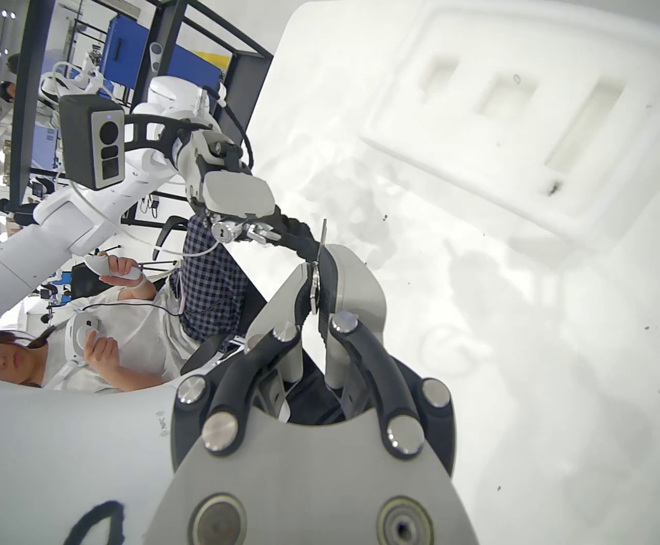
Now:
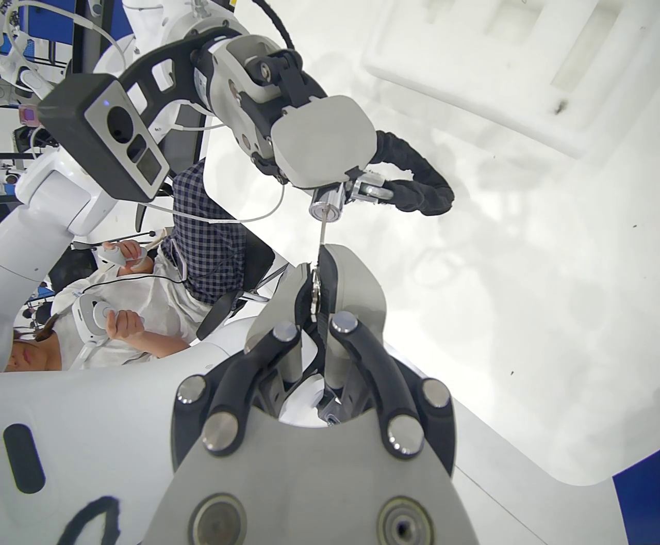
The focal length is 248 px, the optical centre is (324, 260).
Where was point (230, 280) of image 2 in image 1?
[225, 321]
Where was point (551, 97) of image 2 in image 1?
[545, 178]
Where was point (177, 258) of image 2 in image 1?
[180, 290]
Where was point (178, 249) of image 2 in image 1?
[181, 281]
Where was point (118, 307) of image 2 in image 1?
[105, 332]
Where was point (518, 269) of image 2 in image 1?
[510, 362]
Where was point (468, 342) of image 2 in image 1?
hidden
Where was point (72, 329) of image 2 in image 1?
[61, 343]
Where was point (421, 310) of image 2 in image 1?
hidden
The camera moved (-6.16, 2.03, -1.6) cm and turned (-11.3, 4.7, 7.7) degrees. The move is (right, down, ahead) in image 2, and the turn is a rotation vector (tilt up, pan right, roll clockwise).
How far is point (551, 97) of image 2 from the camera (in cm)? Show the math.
Match in image 1: (545, 178)
Lens distortion: too large to triangulate
Estimated depth ≈ 24.6 cm
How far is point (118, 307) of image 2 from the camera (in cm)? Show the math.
Match in image 1: (105, 332)
Lens distortion: too large to triangulate
Estimated depth ≈ 69.3 cm
